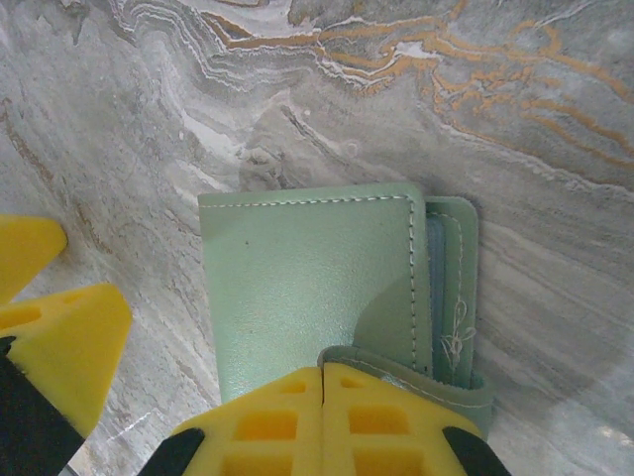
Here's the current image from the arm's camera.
Q: Let me know the depth of point (24,253). (in m) A rough figure will do.
A: 0.18 metres
Q: Checking: how far is point (364,307) from my camera right now, in m? A rough figure will do.
A: 0.10 metres
Q: Please report the distance between the lens and point (330,205). (in m) A rough figure will do.
A: 0.10 metres
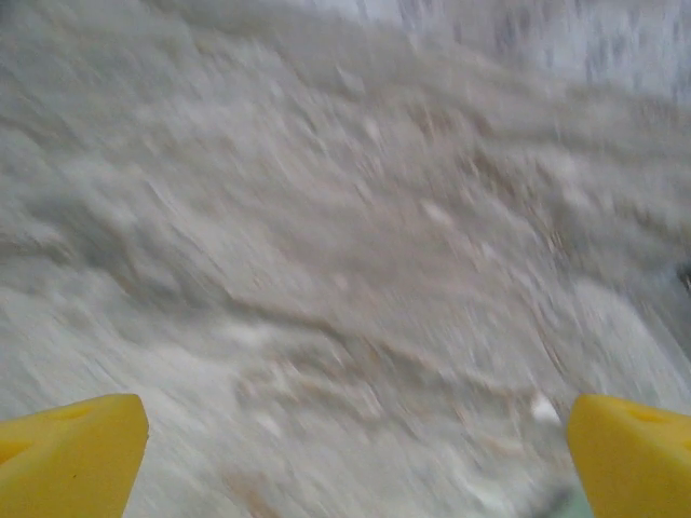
Q: Let me know the depth of point (7,297). (in m) A rough figure will do.
A: 0.29 metres
Q: Checking: how far is point (322,52) from my camera right now, in m? A rough figure will do.
A: 0.46 metres
Q: Please report the distance between the lens and point (187,328). (in m) A rough figure will do.
A: 0.30 metres
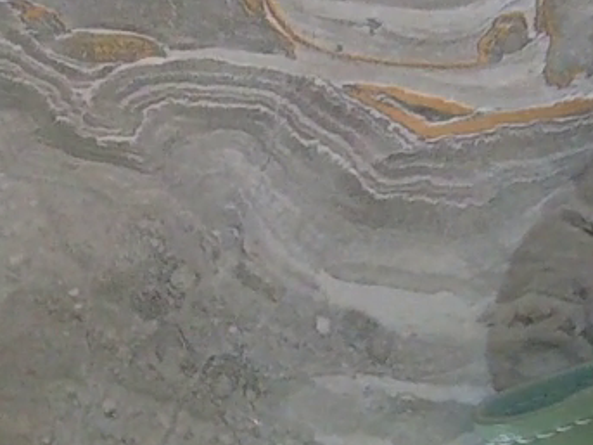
Q: Let me know the depth of point (35,45). (in m) A rough figure will do.
A: 0.11 metres
Q: Checking: how far is point (583,70) from my camera right now, in m? A rough figure will do.
A: 0.11 metres
Q: Please report the distance between the lens and point (586,23). (in m) A rough figure will do.
A: 0.11 metres
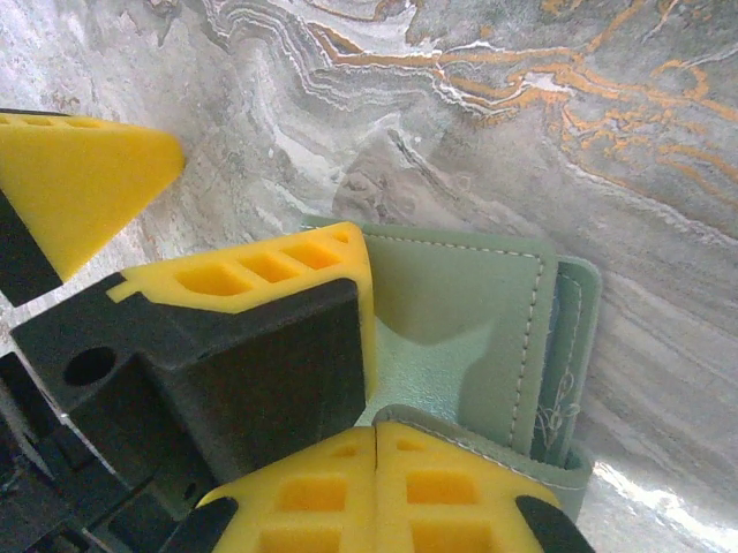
Q: Let me know the depth of point (183,494). (in m) A rough figure will do.
A: 0.07 metres
Q: Checking: how far is point (595,171) from my camera right now, in m? A rough figure will do.
A: 0.09 metres
Q: Please report the distance between the lens and point (490,50). (in m) A rough figure will do.
A: 0.10 metres
